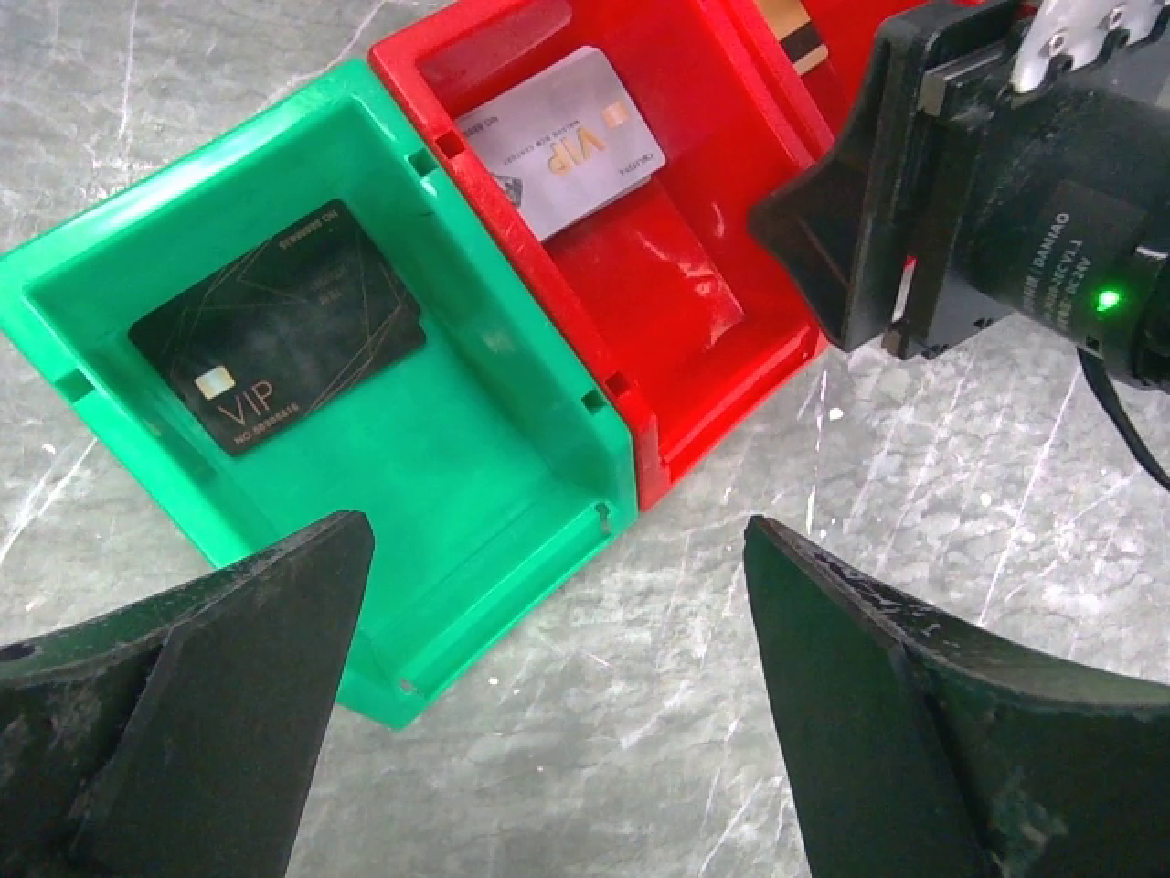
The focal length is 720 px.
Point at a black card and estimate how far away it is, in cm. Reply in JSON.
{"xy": [275, 348], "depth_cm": 26.5}
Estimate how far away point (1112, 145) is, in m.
0.171
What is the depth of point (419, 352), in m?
0.286
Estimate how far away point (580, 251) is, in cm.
31.1
